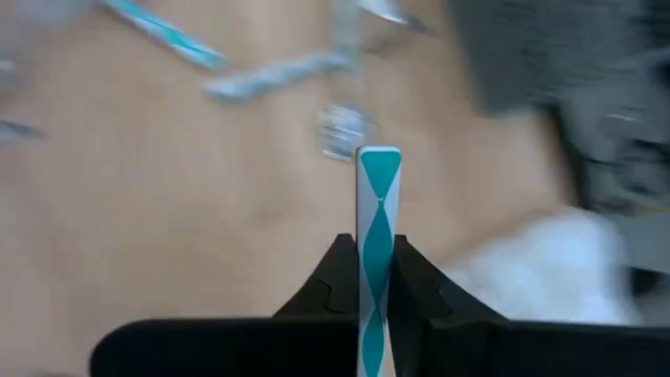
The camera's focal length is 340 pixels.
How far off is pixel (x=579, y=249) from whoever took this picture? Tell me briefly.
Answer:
Close to 345 millimeters.
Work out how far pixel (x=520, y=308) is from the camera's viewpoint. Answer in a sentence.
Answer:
I'd say 310 millimeters.
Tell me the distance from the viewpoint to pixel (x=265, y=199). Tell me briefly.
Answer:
283 millimeters or so.
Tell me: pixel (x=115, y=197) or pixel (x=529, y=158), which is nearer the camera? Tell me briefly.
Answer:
Pixel (x=115, y=197), I think.
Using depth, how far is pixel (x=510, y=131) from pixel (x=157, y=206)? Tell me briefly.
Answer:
About 364 millimeters.
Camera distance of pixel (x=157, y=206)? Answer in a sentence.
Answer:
That's 256 millimeters.
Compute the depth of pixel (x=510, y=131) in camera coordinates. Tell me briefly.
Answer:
Around 380 millimeters.
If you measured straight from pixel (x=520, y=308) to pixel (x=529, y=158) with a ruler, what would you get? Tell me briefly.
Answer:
Straight line: 171 millimeters.
